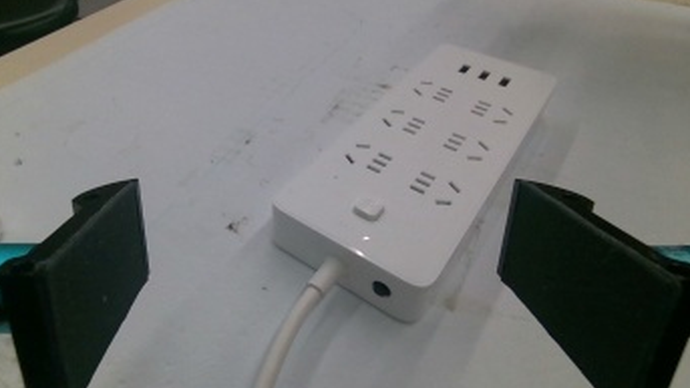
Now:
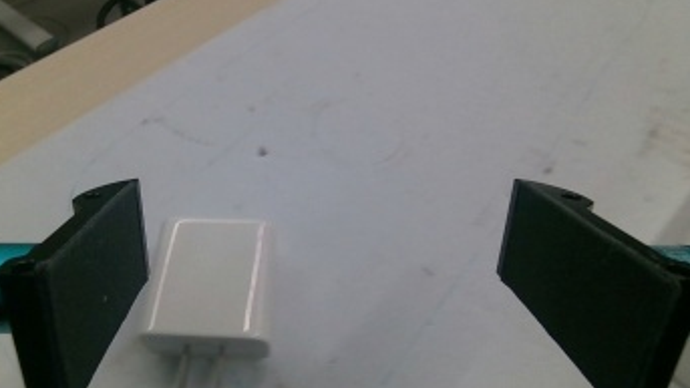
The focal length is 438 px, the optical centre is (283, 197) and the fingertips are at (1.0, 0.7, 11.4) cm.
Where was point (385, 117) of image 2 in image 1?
[127, 125]
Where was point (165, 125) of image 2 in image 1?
out of view
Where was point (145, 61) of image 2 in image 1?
out of view
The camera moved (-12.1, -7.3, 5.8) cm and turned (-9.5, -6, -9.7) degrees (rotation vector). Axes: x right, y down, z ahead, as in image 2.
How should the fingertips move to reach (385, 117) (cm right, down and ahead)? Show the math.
Same point in image 1: (127, 125)
Lens distortion: small
Corrected for the turn = (127, 125) rotated by (9.5, 6, 9.7) degrees = (192, 29)
Parallax in x = 192 - 385 = -193 px
Pixels from centre = 192 - 283 = -91 px
Depth = (focal length * move right - pixels from centre * move ahead) / parallax = (438 * (-12.1) - (-91) * 5.8) / (-193) = (-5299.8 - (-527.8)) / (-193) = -4772 / (-193) = 24.7 cm
Right of the camera = (x - centre x) * depth / focal length = (385 - 283) * 24.7 / 438 = 5.8 cm
Down from the camera = (y - centre y) * depth / focal length = (117 - 197) * 24.7 / 438 = -4.5 cm
From the fingertips = (right, down, depth) - fingertips = (5.8, -4.5, 24.7) - (1.0, 0.7, 11.4) = (4.8, -5.2, 13.3) cm
Between the fingers? no
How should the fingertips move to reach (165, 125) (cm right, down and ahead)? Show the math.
Same point in image 1: out of view, so can't triangulate
Depth ~ 24.0 cm
Right of the camera = (x - centre x) * depth / focal length = (165 - 283) * 24.0 / 438 = -6.5 cm
Down from the camera = (y - centre y) * depth / focal length = (125 - 197) * 24.0 / 438 = -3.9 cm
From the fingertips = (right, down, depth) - fingertips = (-6.5, -3.9, 24.0) - (1.0, 0.7, 11.4) = (-7.5, -4.6, 12.6) cm
Between the fingers? no
